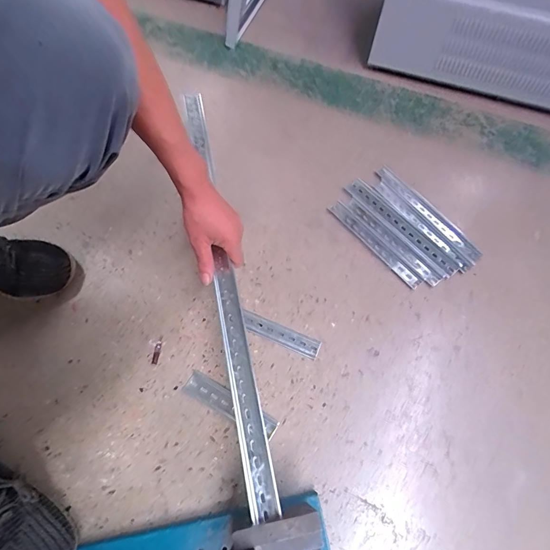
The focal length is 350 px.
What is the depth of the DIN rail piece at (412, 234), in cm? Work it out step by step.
Edges: (352, 183), (457, 270)
Actual span: about 26.7 cm
Span in the image = sqrt((457 - 352)^2 + (270 - 183)^2) = 136 px
Depth = focal length * actual span / span in the image = 350 * 26.7 / 136 = 68.7 cm
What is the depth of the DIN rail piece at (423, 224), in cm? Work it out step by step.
Edges: (376, 173), (475, 264)
Actual span: about 26.6 cm
Span in the image = sqrt((475 - 376)^2 + (264 - 173)^2) = 134 px
Depth = focal length * actual span / span in the image = 350 * 26.6 / 134 = 69.5 cm
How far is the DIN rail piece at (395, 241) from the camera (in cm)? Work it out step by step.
Edges: (346, 188), (443, 279)
Actual span: about 26.2 cm
Span in the image = sqrt((443 - 346)^2 + (279 - 188)^2) = 133 px
Depth = focal length * actual span / span in the image = 350 * 26.2 / 133 = 68.9 cm
